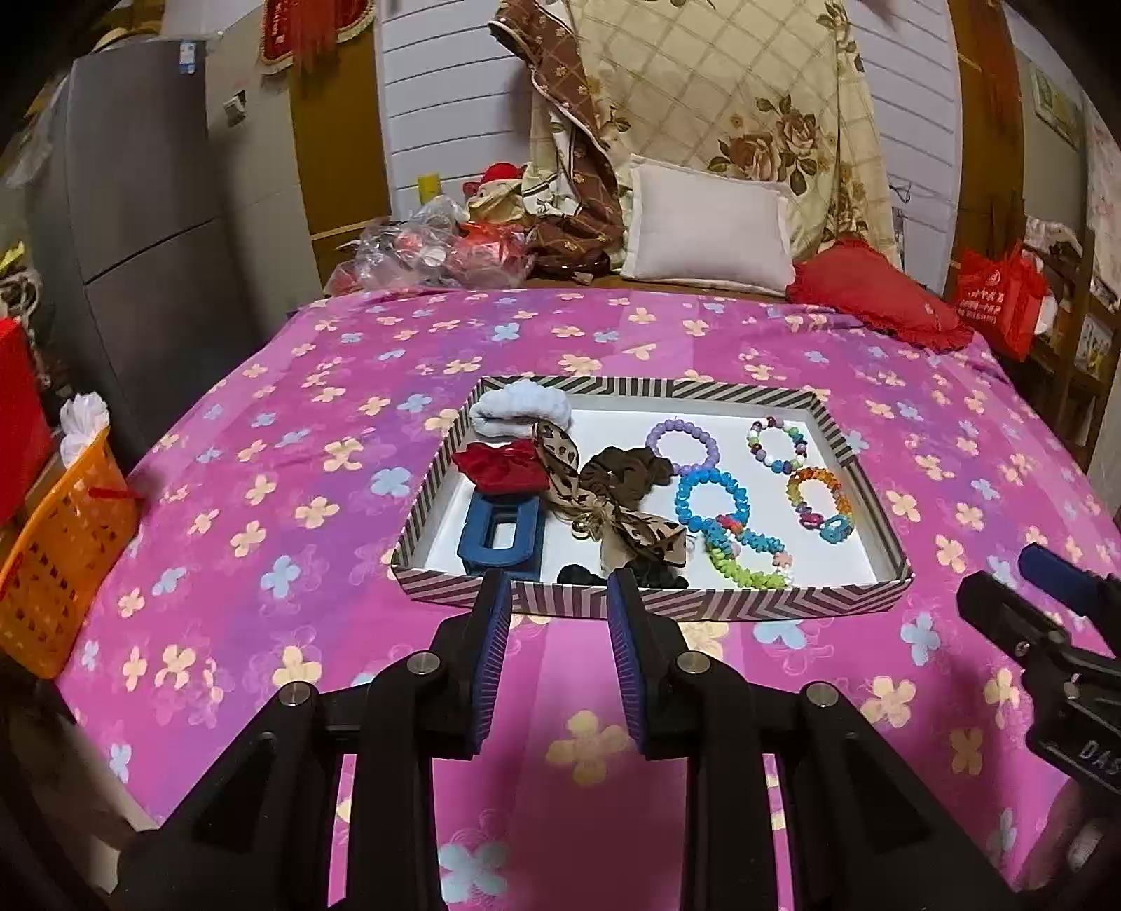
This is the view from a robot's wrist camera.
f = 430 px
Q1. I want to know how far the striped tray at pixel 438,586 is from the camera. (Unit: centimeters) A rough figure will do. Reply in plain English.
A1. About 24 cm from the camera.

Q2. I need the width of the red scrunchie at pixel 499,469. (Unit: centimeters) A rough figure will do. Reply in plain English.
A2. Roughly 6 cm.

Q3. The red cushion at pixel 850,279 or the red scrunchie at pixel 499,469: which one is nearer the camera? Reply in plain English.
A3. Closer: the red scrunchie

